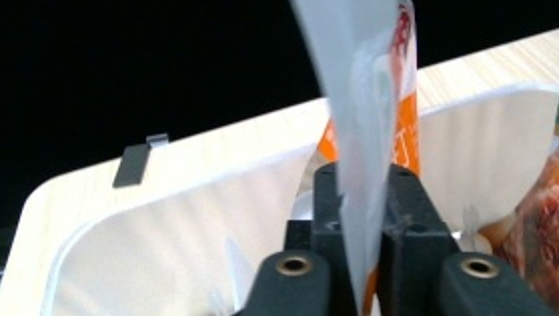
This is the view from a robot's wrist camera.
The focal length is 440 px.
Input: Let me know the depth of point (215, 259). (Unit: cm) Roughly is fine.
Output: 22 cm
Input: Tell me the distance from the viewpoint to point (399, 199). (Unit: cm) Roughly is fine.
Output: 9 cm
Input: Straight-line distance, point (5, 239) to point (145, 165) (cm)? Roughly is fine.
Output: 92 cm
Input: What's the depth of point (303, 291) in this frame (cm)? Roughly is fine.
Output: 6 cm
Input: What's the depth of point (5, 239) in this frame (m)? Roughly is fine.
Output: 1.08 m
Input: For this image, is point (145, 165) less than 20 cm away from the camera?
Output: no
